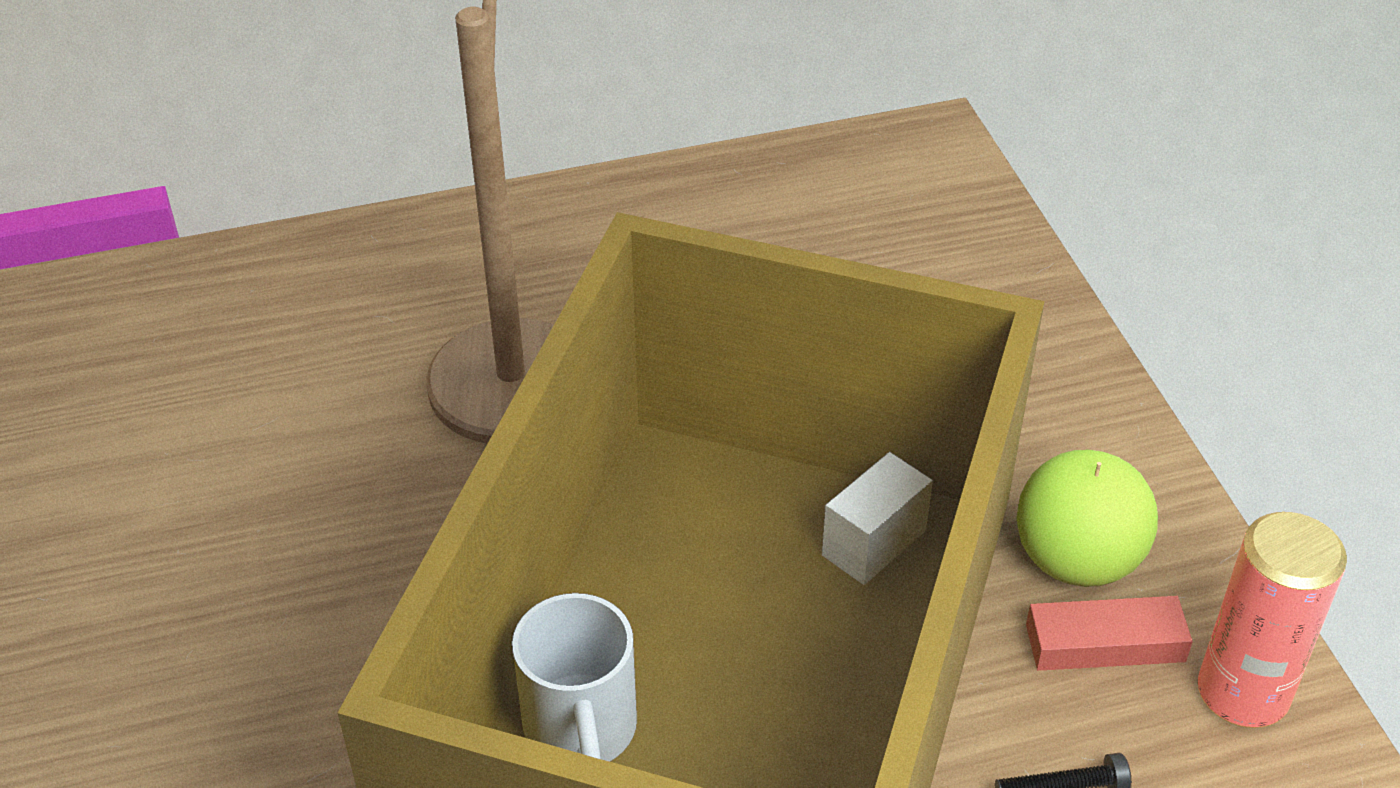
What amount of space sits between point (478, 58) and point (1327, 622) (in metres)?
1.408

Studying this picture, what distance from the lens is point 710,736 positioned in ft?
3.334

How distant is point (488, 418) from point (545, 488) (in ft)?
0.563

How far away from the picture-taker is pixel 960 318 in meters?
1.036

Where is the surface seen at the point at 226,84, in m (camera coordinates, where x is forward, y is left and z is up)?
(2.788, 0.736, 0.481)

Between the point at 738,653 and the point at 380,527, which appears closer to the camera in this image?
the point at 738,653

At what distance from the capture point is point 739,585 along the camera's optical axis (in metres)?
1.093

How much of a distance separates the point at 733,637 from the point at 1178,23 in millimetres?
2119

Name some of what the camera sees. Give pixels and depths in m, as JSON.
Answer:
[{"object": "block", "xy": [876, 518], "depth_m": 1.067}, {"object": "can", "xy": [1270, 618], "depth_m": 0.951}]

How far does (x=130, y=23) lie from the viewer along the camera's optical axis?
114.45 inches

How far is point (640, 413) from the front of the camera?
1180mm

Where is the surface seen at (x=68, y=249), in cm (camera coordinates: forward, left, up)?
(216.9, 76.4, 17.5)

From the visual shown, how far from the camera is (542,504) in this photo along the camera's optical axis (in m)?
1.019

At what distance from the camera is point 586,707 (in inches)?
37.41

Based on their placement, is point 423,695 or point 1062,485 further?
point 1062,485

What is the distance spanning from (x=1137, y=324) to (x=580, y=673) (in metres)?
1.530

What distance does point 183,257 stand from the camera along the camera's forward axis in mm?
1312

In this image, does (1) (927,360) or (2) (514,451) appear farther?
(1) (927,360)
